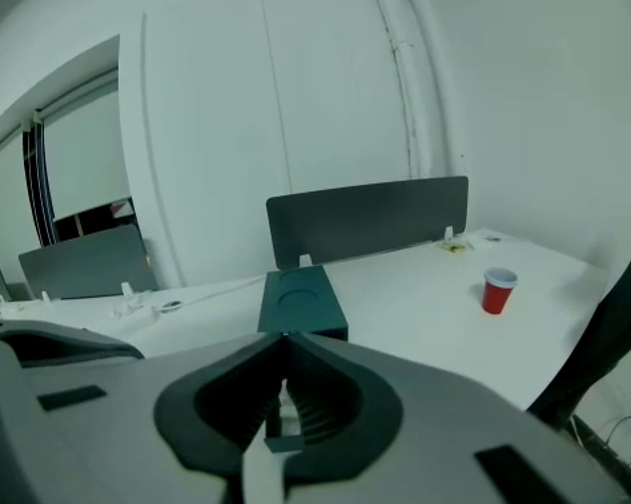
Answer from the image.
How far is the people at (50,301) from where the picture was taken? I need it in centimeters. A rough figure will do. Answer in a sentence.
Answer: I'd need a view that shows the people, and this one doesn't.
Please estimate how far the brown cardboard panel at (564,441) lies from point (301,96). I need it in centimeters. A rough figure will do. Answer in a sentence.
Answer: I don't see a brown cardboard panel.
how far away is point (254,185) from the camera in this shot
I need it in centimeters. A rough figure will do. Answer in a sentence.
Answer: The distance from the camera to point (254,185) is 65 cm.
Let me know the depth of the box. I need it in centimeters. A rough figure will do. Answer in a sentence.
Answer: The range from the camera to the box is 40 cm.
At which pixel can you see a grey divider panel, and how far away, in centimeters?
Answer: (369,220), 67 cm
